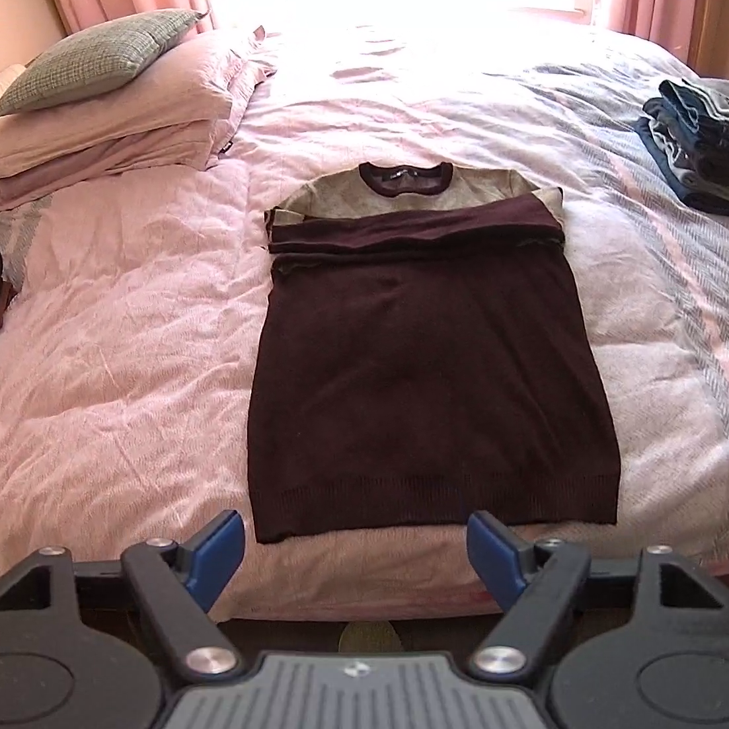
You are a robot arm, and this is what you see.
Would you mind estimating how wide the dark maroon sweater at pixel (430, 377) is (cm)? Return JSON. Answer: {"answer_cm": 35.8}
